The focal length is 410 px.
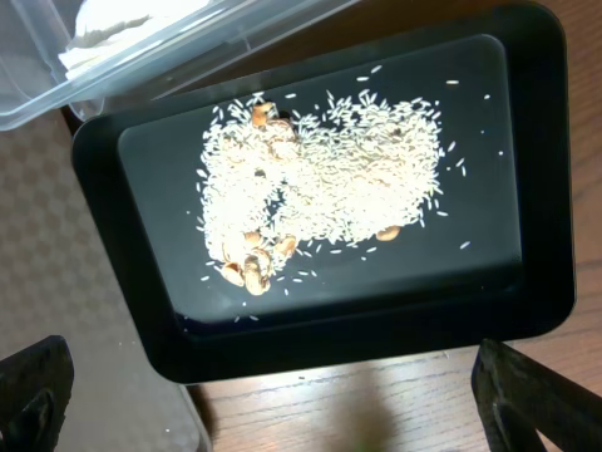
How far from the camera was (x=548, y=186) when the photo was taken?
0.794ft

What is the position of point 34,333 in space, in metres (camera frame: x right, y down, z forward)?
(-0.220, 0.089, 0.317)

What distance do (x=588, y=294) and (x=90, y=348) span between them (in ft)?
1.219

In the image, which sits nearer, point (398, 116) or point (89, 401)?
point (398, 116)

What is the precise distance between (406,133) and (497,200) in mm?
73

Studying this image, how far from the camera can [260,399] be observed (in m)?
0.332

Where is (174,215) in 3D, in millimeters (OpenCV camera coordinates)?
(-89, -8, 280)

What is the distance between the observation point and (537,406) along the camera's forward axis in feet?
0.252

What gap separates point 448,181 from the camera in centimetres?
26.6

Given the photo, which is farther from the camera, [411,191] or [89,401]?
[89,401]

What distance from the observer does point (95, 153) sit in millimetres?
248

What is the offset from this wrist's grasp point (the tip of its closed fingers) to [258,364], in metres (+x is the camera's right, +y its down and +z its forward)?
(-0.022, 0.063, 0.190)

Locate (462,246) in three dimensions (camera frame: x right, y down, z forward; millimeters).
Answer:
(107, 14, 281)

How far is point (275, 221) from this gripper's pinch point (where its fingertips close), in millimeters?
188

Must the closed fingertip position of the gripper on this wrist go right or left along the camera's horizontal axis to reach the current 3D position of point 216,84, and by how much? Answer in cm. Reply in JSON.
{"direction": "left", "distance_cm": 4.3}

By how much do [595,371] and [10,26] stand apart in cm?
44.6

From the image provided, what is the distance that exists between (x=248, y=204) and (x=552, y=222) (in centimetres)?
18.4

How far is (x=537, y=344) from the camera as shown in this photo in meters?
0.305

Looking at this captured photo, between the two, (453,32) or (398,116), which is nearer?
(453,32)

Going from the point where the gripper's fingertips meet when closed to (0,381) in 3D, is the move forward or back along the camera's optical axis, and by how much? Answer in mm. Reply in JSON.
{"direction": "back", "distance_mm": 26}

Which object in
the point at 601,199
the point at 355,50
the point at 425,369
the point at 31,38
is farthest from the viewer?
the point at 425,369

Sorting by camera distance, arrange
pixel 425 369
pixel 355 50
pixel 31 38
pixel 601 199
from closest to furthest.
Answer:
1. pixel 355 50
2. pixel 31 38
3. pixel 601 199
4. pixel 425 369

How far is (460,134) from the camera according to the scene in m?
0.257

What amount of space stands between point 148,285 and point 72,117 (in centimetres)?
12.7

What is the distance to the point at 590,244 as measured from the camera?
0.279m

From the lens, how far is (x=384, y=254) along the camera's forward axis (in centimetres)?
28.4

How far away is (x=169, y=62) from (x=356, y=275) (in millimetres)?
185
